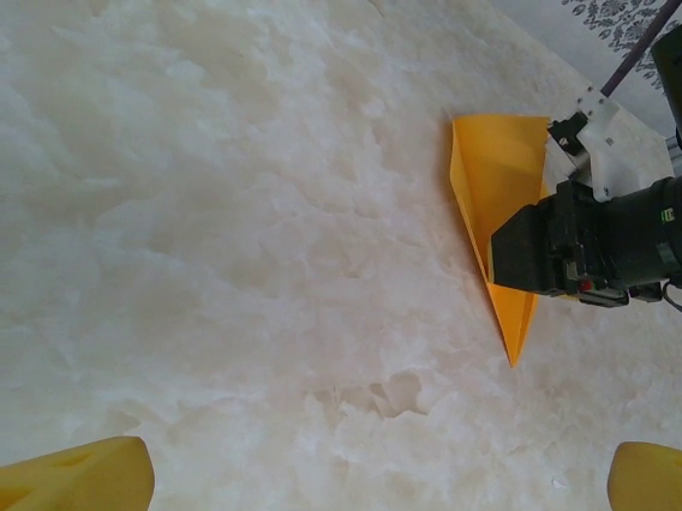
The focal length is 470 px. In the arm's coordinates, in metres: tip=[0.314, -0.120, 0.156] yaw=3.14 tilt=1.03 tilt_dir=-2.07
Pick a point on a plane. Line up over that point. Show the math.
Plane: pixel (496, 192)
Where the gripper would land: (167, 476)
Gap right in the image ≈ 0.198 m
Gap up in the image ≈ 0.208 m
Image right, in the arm's axes = (cos(yaw), sin(yaw)) = (cos(3.14), sin(3.14)) = (-1.000, 0.002)
Image up, in the arm's axes = (-sin(yaw), cos(yaw)) = (-0.002, -1.000)
Move = gap right × image right + gap up × image up = 0.198 × (-1.000, 0.002) + 0.208 × (-0.002, -1.000) = (-0.198, -0.208) m
Goal = tip + move = (0.314, -0.120) + (-0.198, -0.208) = (0.116, -0.328) m
Length of the move = √((-0.198)² + (-0.208)²) = 0.287 m
Lined up before the move (within 0.02 m)? 0.287 ≥ 0.02, so no
